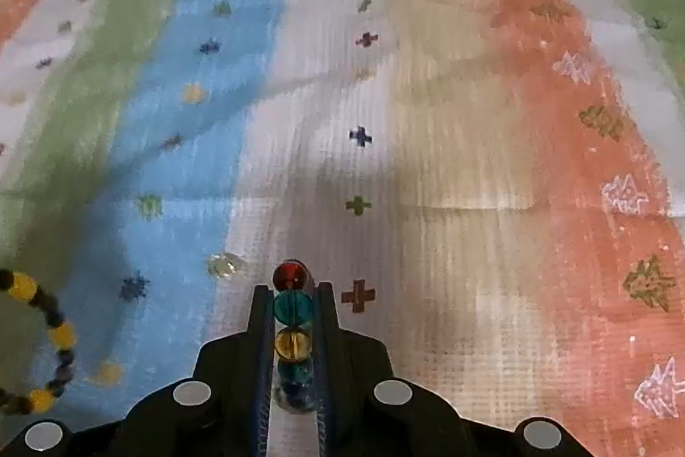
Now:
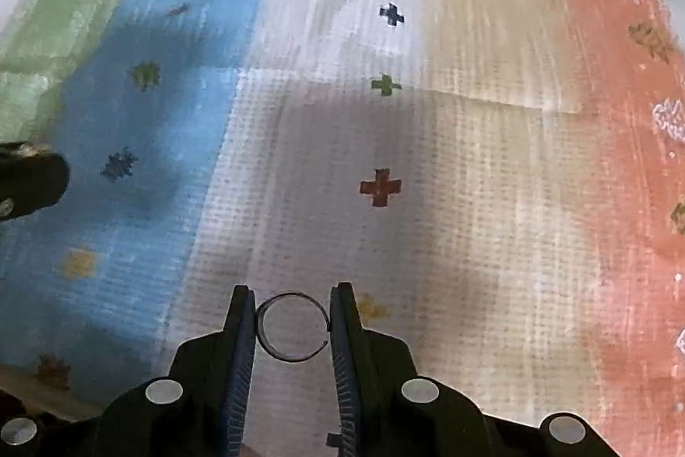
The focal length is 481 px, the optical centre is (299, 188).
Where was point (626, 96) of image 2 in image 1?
[576, 182]
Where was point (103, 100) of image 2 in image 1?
[114, 228]
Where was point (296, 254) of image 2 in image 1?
hidden
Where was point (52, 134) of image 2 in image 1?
[69, 261]
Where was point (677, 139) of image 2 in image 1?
[627, 212]
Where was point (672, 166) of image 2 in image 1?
[623, 238]
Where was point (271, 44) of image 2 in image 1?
[257, 173]
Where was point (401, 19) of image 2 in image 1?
[369, 139]
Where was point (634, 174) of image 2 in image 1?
[585, 253]
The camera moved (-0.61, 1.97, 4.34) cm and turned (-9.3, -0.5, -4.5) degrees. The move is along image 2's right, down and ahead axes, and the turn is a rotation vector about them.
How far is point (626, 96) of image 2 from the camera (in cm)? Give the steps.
Match in image 1: (576, 182)
Lens distortion: too large to triangulate
Depth by eye ≈ 23.9 cm
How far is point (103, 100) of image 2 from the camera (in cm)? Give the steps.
Match in image 1: (114, 228)
Lens distortion: too large to triangulate
Depth by eye ≈ 27.0 cm
